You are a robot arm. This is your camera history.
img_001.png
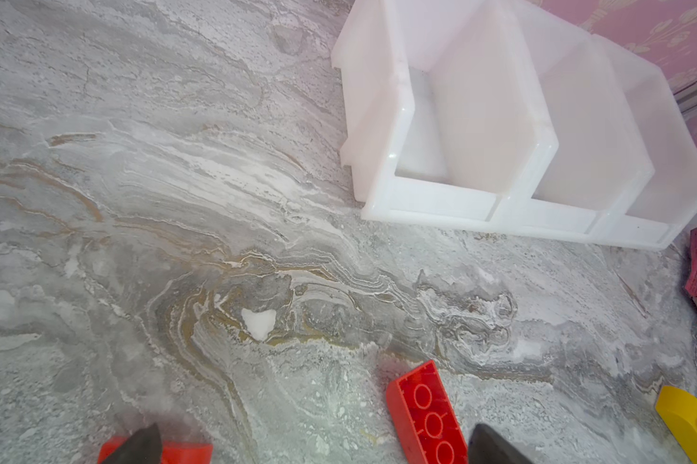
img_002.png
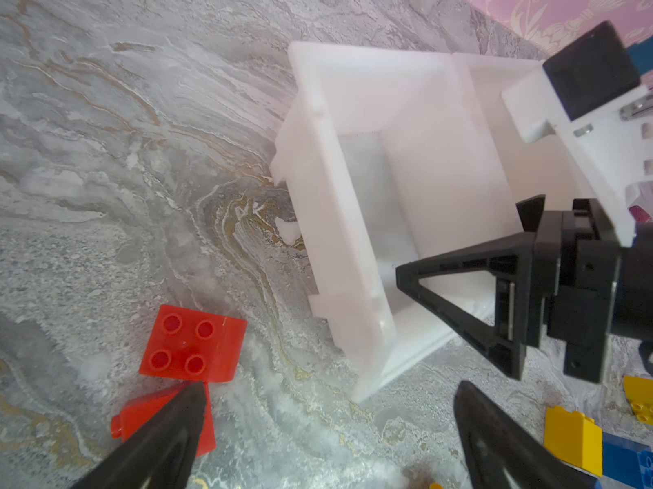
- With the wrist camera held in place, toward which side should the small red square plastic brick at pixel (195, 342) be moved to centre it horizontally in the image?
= right
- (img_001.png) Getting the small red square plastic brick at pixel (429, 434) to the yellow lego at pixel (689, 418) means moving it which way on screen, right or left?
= right
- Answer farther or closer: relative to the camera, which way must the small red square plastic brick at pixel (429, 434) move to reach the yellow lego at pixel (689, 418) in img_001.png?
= farther
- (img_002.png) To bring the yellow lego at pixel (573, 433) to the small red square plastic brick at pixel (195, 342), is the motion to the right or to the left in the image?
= left
